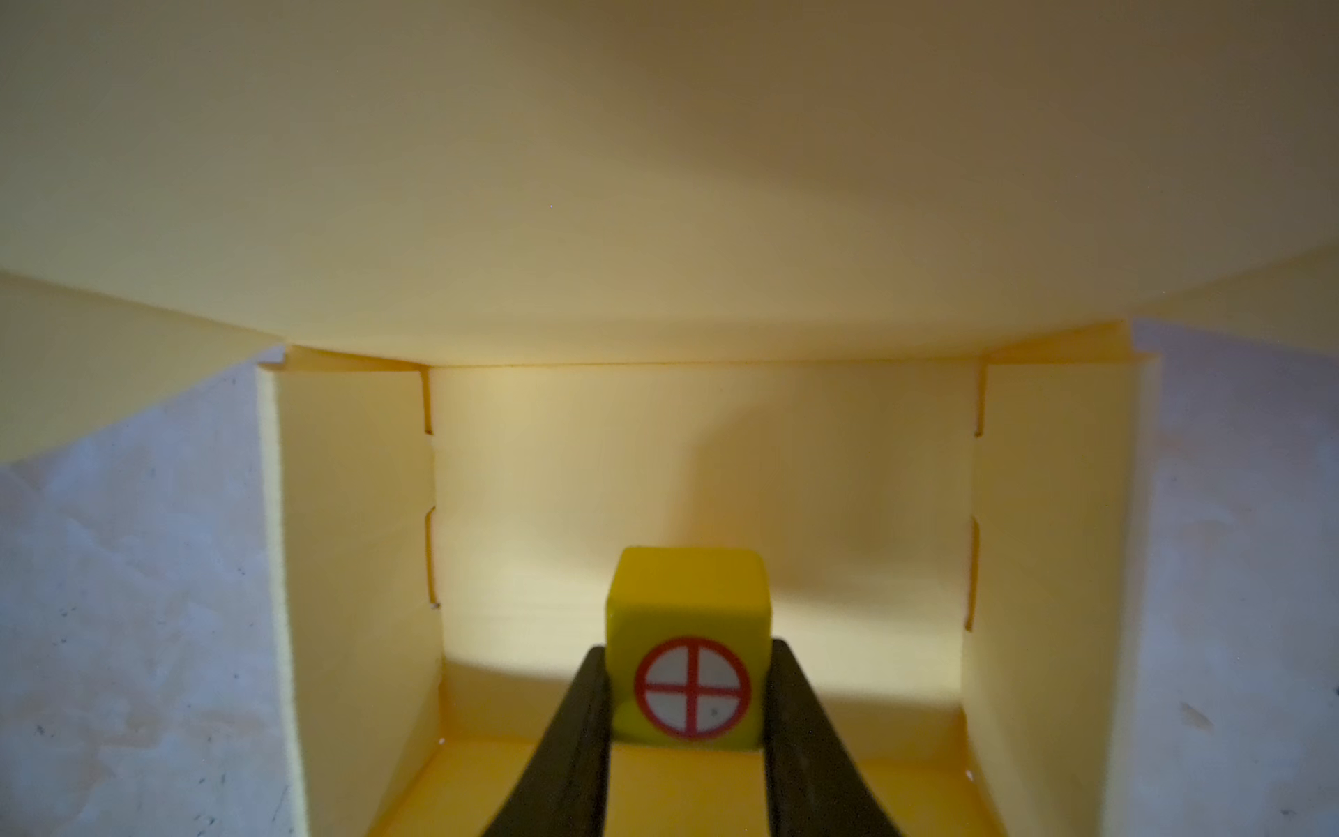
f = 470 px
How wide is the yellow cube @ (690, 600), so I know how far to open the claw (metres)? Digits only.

0.029

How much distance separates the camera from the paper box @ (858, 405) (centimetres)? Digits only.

12.0

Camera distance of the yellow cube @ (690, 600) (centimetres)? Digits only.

8.2

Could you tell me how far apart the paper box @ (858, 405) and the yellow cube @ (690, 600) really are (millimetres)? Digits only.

66

